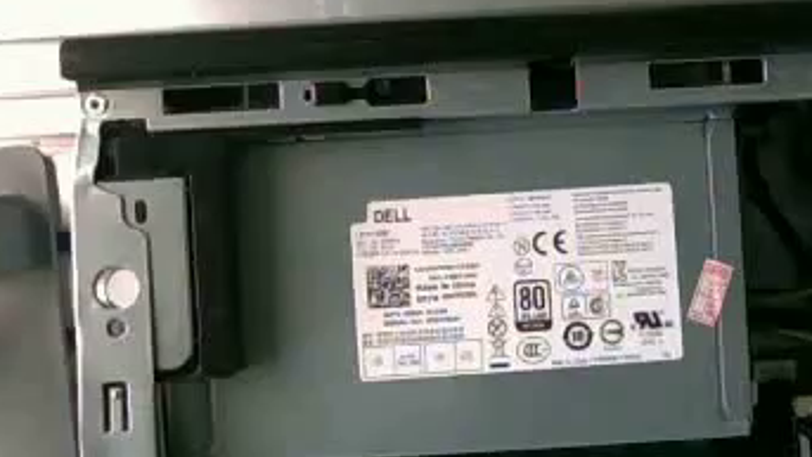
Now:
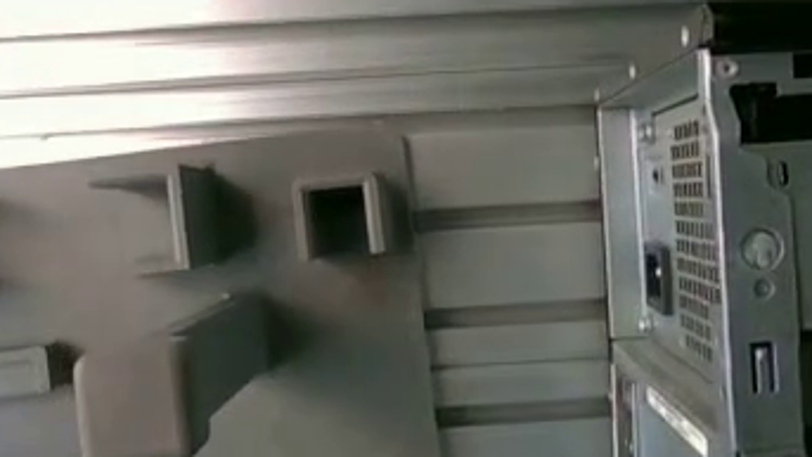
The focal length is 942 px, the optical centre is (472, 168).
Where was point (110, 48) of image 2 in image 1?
out of view
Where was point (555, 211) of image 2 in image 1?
hidden
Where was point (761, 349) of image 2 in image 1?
[114, 388]
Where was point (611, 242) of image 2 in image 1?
hidden
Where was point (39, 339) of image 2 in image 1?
out of view
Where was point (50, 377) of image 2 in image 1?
out of view
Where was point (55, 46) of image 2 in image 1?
out of view
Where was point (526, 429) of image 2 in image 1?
hidden
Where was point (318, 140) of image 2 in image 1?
out of view
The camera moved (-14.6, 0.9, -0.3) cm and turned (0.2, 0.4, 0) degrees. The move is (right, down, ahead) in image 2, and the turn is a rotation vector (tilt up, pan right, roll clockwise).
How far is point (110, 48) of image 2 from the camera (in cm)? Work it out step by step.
In image 1: out of view, so can't triangulate
Estimated depth ≈ 37.6 cm
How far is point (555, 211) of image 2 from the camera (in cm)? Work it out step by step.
In image 1: hidden, so can't triangulate
Estimated depth ≈ 37.9 cm
